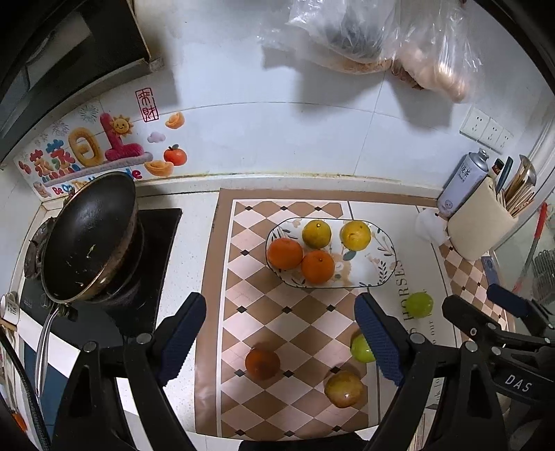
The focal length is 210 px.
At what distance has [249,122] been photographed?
38.9 centimetres

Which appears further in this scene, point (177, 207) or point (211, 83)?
point (177, 207)

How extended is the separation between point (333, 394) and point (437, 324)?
29.0 centimetres

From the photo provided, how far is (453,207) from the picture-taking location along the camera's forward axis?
47.2 centimetres

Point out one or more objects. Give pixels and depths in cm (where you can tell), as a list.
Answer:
- patterned oval plate (376, 269): 41.2 cm
- black wok (88, 239)
- dark orange fruit (262, 363): 28.1 cm
- yellow-brown fruit (344, 388): 25.0 cm

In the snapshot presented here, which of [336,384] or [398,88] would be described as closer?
[336,384]

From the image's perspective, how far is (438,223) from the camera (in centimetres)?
48.7

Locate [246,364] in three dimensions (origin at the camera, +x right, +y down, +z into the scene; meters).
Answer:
(-0.050, 0.203, 0.288)

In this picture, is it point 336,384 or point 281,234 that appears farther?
point 281,234

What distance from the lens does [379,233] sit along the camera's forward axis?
0.443 meters

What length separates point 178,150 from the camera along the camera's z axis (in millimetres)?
430

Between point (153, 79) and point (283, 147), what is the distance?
0.322m

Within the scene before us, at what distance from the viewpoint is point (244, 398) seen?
281 millimetres

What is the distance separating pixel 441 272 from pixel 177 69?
0.729 metres

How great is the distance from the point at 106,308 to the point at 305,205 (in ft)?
1.775

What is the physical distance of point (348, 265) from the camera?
417 millimetres

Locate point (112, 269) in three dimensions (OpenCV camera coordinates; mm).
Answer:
(-279, 57, 273)

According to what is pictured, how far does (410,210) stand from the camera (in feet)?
1.705
